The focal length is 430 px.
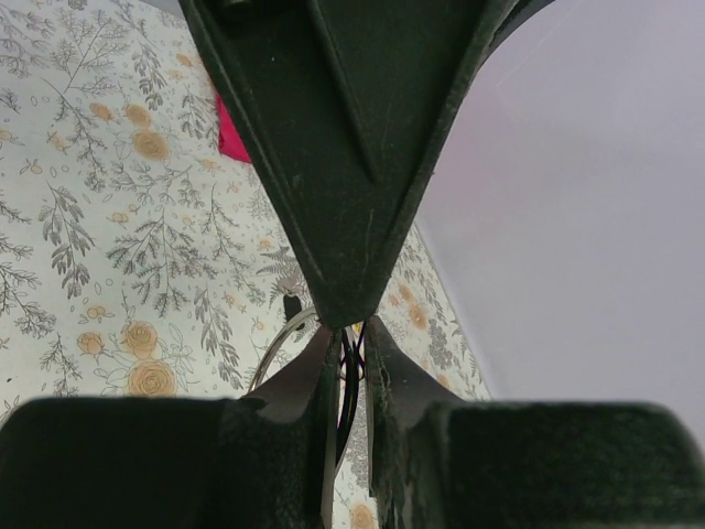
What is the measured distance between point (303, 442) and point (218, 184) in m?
0.493

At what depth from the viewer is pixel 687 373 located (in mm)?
559

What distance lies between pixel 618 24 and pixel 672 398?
0.520 m

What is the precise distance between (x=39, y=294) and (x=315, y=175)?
1.096 feet

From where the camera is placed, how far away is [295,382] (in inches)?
3.41

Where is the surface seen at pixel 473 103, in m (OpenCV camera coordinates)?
(0.203, -0.290, 0.748)

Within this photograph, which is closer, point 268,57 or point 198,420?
point 198,420

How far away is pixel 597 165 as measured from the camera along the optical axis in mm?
621

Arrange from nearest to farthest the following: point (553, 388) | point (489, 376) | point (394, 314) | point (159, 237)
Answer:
point (159, 237)
point (394, 314)
point (553, 388)
point (489, 376)

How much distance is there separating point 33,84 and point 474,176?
619 millimetres

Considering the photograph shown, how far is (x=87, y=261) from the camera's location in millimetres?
366

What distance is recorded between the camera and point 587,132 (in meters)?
0.629

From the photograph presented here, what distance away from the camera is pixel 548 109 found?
2.182 ft

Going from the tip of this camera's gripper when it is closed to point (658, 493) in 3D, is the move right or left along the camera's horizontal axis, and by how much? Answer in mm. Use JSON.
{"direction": "right", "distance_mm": 22}

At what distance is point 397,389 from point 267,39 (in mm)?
76

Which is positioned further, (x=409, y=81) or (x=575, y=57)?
(x=575, y=57)

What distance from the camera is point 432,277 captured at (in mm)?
756

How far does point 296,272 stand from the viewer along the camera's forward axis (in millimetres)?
532

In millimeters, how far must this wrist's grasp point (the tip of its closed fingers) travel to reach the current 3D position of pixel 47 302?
300

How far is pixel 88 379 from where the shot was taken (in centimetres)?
32.6

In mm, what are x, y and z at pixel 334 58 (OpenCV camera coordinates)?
(-5, -43, 88)

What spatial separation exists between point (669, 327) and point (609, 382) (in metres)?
0.112

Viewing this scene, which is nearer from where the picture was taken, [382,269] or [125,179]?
[382,269]

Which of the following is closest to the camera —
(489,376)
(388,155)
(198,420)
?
(198,420)

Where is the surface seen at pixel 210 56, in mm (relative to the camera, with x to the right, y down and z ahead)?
(-28, -42, 84)

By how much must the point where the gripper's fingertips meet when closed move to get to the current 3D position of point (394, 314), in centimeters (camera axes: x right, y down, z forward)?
(5.7, 4.7, 48.2)

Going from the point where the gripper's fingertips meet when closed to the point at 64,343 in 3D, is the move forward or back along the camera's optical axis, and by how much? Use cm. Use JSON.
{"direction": "forward", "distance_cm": 17.7}
